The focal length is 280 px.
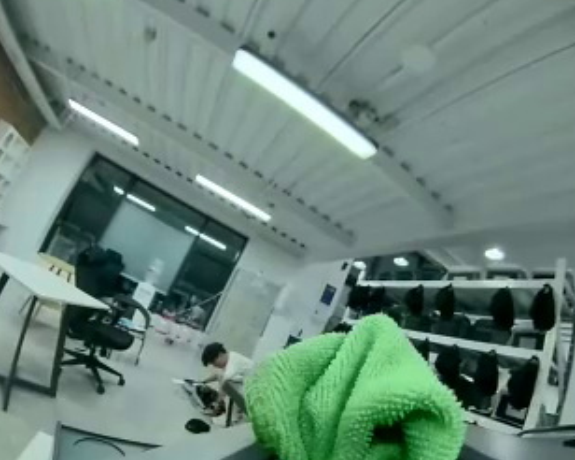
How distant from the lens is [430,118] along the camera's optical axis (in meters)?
1.94

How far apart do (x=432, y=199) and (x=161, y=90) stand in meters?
3.29

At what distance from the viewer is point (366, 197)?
3.35m

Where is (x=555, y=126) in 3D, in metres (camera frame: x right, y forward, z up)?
(1.726, 1.351, 0.779)

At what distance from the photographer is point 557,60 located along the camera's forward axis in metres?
1.05

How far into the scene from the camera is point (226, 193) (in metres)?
4.18

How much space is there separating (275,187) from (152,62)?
87.44 inches

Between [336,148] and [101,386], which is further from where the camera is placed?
[336,148]

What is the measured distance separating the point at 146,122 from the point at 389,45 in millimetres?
3238

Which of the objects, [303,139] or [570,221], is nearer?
[570,221]

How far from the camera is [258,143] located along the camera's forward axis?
3.38m

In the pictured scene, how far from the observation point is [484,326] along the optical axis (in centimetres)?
158.1

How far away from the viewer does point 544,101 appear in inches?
50.60

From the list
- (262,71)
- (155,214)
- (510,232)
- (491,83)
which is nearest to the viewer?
(491,83)

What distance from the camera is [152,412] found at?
2044 millimetres

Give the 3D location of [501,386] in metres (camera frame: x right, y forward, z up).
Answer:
(1.247, 1.211, -0.914)

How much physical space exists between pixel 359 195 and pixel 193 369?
130.79 inches
